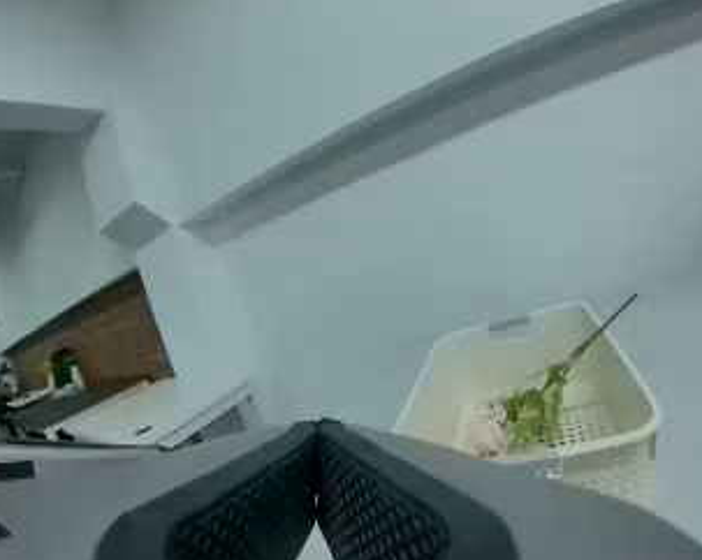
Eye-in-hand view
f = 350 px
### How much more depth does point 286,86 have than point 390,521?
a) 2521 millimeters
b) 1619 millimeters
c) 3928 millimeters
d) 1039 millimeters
d

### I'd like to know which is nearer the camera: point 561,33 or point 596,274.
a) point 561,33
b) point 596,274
a

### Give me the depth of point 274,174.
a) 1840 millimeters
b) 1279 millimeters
b

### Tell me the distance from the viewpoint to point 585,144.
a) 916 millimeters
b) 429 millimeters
a

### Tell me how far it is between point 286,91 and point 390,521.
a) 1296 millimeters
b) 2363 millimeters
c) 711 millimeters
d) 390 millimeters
a

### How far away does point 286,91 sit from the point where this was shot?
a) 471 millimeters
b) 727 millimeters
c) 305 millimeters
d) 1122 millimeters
d

